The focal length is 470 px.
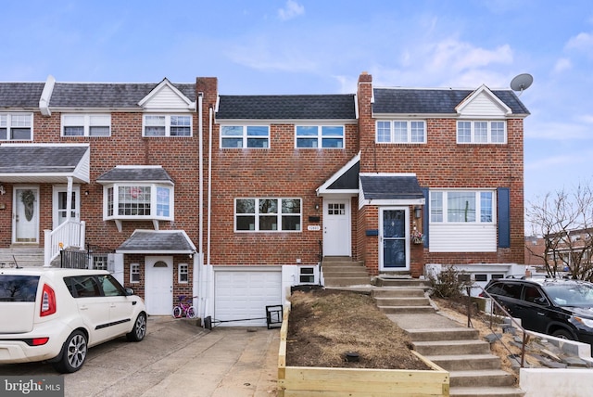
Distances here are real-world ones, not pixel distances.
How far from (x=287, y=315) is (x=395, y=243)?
5.36 meters

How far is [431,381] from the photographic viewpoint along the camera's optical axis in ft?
20.1

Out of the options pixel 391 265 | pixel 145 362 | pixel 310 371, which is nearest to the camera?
pixel 310 371

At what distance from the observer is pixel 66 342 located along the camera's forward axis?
7.02 metres

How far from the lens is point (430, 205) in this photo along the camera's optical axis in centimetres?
1567

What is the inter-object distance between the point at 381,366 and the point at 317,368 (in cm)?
97

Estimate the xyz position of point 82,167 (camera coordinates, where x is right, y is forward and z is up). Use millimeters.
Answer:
(-6985, 15438, 1011)

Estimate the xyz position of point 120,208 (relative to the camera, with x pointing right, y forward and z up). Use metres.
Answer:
(-5.78, 15.59, -0.32)

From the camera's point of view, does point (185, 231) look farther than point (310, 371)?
Yes

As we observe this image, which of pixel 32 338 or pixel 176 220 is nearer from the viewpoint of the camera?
pixel 32 338

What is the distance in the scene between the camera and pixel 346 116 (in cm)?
1650

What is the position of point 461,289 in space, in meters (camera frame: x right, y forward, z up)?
(4.42, 12.67, -2.44)

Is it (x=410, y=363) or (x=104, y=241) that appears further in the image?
(x=104, y=241)

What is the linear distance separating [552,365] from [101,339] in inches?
298

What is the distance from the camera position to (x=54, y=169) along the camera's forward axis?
14.7m

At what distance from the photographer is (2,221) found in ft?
51.9

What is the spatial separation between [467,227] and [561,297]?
18.2 feet

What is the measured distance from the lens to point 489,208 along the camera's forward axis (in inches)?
625

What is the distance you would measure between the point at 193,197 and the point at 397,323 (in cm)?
916

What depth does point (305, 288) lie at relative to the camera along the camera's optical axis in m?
13.1

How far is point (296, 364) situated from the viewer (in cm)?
665

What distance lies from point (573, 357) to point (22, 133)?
55.8ft

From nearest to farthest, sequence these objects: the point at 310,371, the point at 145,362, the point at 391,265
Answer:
1. the point at 310,371
2. the point at 145,362
3. the point at 391,265
